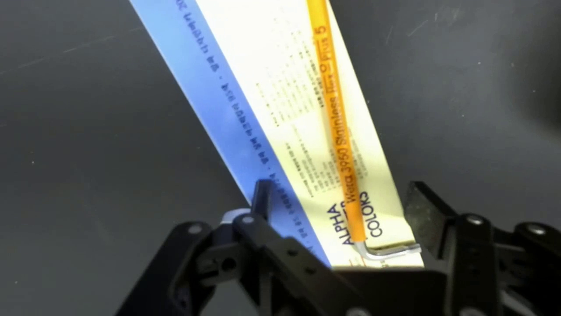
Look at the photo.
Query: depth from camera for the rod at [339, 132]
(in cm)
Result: about 15.1 cm
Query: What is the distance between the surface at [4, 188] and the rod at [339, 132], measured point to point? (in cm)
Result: about 22.7 cm
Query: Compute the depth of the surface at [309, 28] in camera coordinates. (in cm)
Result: about 13.7 cm
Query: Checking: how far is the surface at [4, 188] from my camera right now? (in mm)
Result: about 218 mm
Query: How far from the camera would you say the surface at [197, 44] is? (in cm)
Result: about 14.0 cm
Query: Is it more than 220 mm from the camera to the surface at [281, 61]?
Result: no
